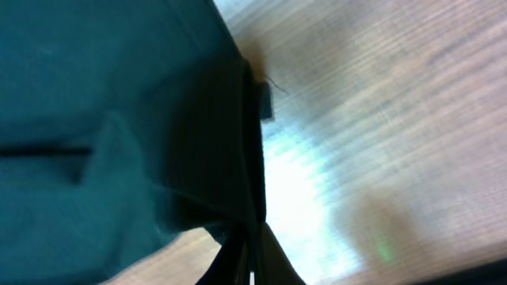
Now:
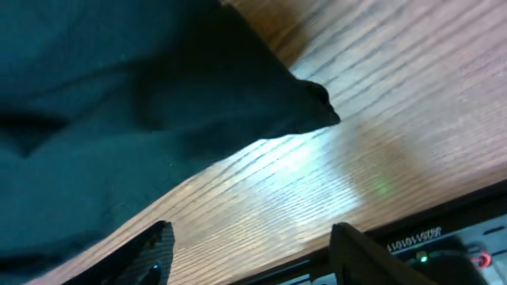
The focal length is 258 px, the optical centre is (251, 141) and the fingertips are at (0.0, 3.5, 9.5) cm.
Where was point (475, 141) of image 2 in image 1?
[474, 220]
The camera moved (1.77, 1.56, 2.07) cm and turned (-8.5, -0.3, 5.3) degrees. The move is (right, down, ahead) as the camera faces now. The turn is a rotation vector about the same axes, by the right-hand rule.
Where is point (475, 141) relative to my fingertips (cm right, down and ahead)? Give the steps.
In image 1: (474, 220)
Lens distortion: small
Without the rotation = (474, 220) rotated by (8.5, 0.3, -5.3) degrees = (475, 160)
Shift in y = 160 − 141 = 19 px
Pixels from centre = 160 − 141 = 19 px
Depth = (focal length × move down − pixels from centre × move ahead) / shift = (258 × 1.56 − 19 × 2.07) / 19 = (402.48 − 39.33) / 19 = 363.15 / 19 = 19.1 cm
Right of the camera ≈ 16.9 cm
Down from the camera ≈ 0.0 cm
From the fingertips = (right, down, depth) − fingertips = (16.9, 0.0, 19.1) − (0.0, 3.5, 9.5) = (16.9, -3.5, 9.6) cm
Is that point where the fingertips would close? no
